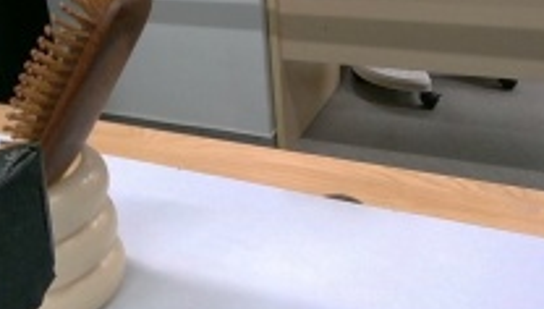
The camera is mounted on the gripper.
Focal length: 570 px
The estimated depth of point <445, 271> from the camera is 15.3 inches.
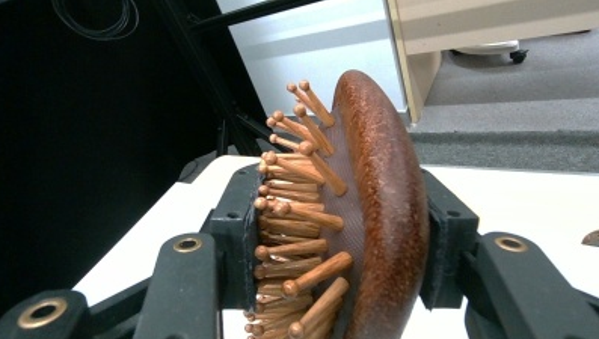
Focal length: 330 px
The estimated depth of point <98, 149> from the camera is 48.9 inches.
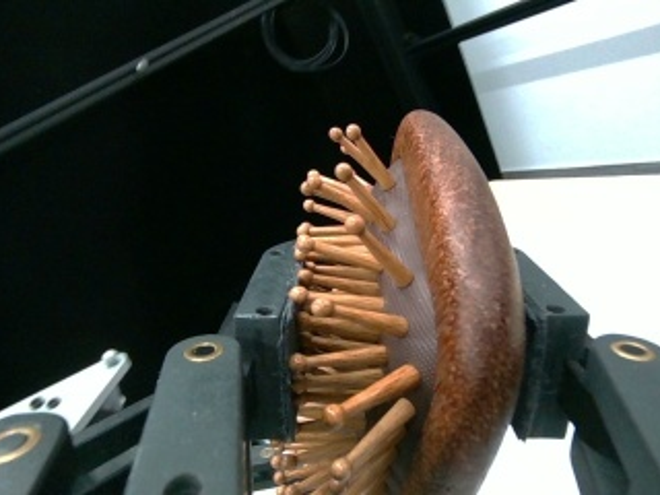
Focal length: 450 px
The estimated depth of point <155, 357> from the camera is 49.3 inches.
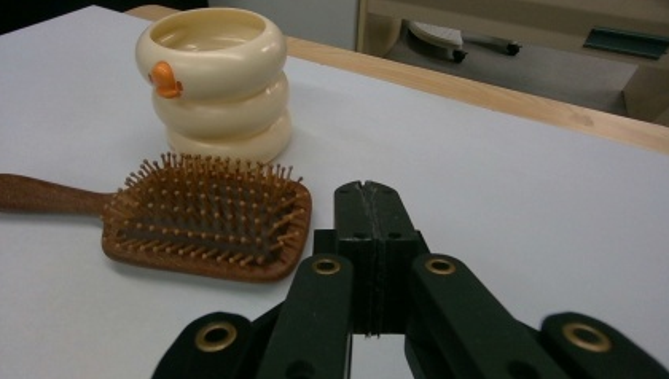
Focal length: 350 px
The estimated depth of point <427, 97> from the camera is 14.5 inches.
